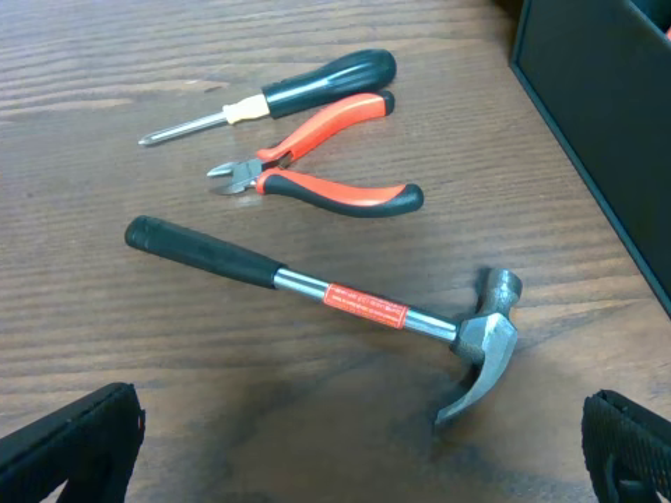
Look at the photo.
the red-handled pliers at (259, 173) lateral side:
Left
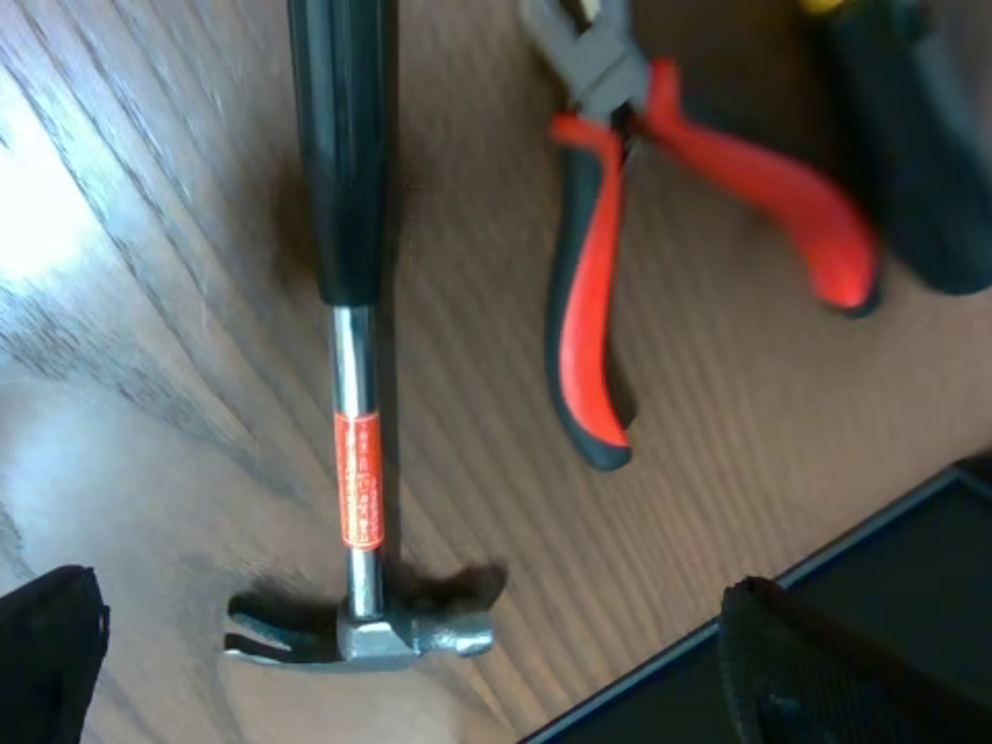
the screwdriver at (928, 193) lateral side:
Right
